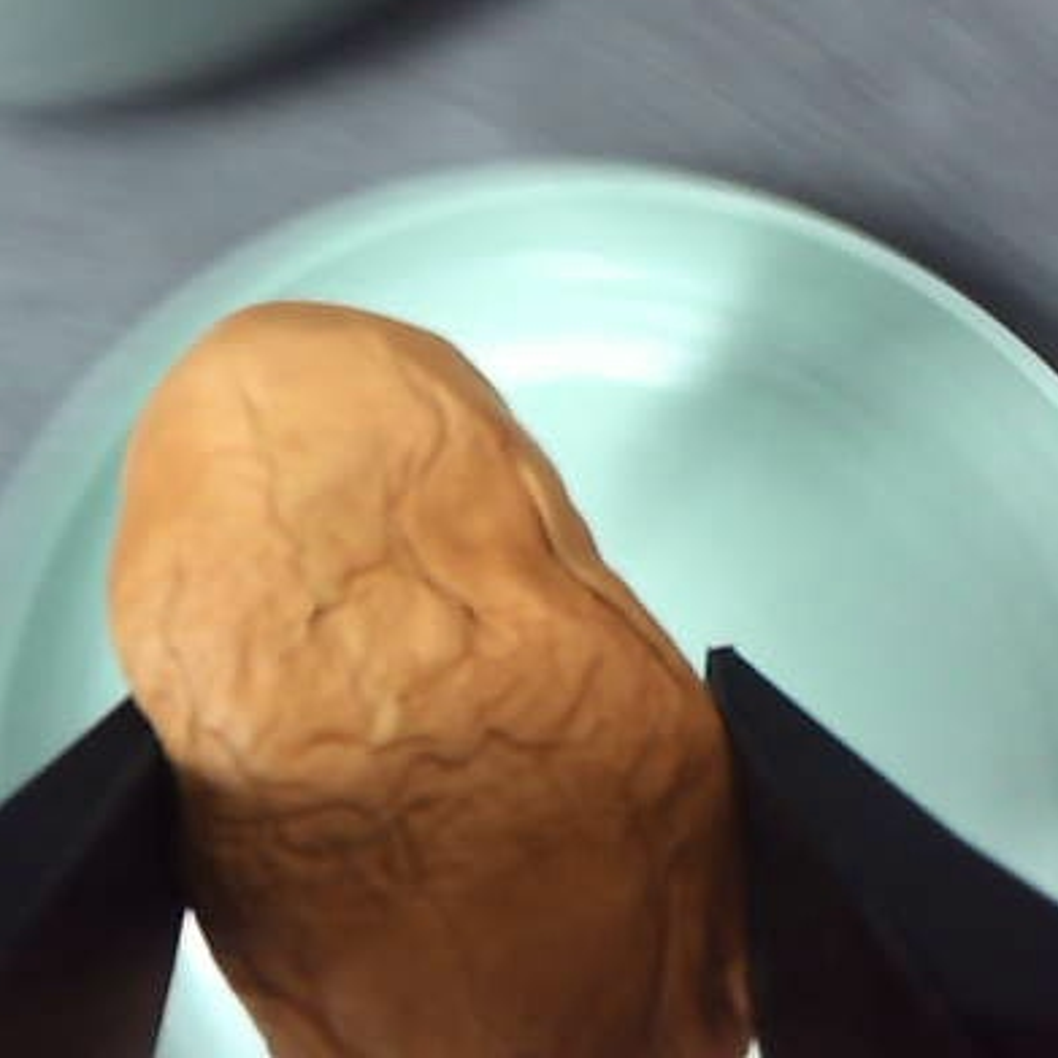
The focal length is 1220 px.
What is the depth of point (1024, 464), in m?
0.18
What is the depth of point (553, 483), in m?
0.11
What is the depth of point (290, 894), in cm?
9.0
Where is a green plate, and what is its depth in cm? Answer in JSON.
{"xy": [842, 483], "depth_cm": 19.5}
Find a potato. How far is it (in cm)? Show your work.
Pixel: (450, 759)
Opposite edges: (179, 773), (662, 631)
Size in the image = √((662 - 179)² + (773 - 631)²) = 503 px
Physical size ≈ 4.0 cm
Depth = focal length × physical size / size in the image = 1220 × 4.0 / 503 = 9.7 cm
